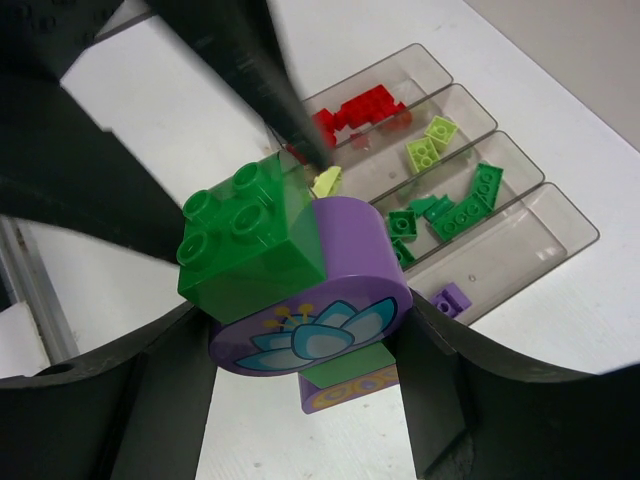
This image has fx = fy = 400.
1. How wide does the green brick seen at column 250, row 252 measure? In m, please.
about 0.039 m
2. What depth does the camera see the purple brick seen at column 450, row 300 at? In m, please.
about 0.422 m
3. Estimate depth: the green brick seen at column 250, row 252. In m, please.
about 0.093 m
